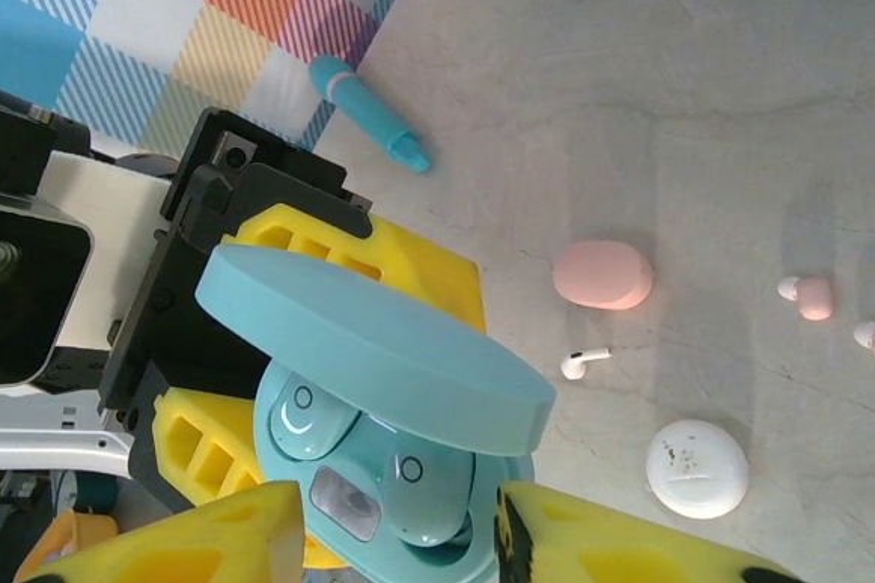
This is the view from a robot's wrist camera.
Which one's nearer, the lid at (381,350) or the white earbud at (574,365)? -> The lid.
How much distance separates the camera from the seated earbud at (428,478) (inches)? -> ~3.8 in.
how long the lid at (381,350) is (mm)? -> ~54 mm.
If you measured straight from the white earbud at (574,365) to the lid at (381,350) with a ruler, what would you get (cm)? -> ~32.6 cm.
